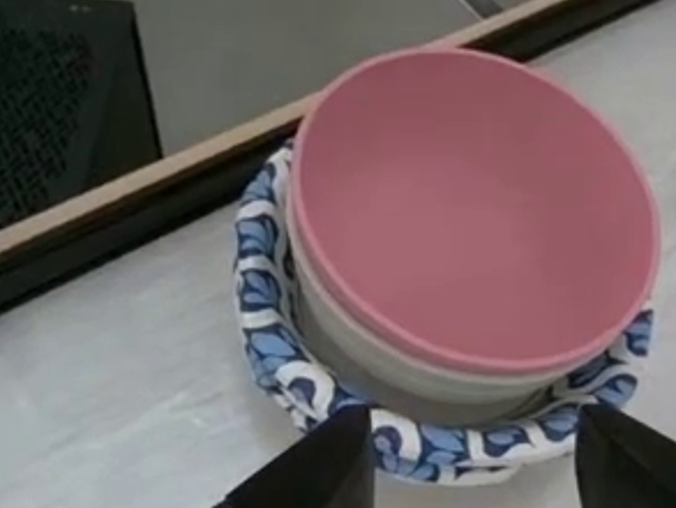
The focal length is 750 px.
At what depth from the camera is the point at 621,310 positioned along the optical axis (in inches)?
10.68

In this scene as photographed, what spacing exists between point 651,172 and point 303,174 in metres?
0.265

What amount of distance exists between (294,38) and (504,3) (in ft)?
1.538

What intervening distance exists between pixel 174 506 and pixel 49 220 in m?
0.152

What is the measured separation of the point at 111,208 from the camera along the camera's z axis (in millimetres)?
383

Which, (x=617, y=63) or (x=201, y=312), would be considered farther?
(x=617, y=63)

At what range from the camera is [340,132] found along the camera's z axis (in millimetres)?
299

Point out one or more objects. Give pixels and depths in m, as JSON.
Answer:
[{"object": "pink bowl", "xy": [474, 195], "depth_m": 0.324}]

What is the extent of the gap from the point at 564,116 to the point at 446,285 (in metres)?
0.093

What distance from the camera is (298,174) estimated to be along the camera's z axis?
0.274 meters

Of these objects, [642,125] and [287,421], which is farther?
[642,125]

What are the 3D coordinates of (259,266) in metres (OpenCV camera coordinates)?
(-0.030, 0.006, 0.305)

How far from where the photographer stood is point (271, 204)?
325 mm

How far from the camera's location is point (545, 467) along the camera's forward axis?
0.339 metres

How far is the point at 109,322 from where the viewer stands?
1.190 ft

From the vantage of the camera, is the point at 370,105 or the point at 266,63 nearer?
the point at 370,105

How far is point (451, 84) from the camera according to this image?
0.320 metres

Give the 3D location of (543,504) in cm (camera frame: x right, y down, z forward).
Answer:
(9.5, 11.5, 32.9)
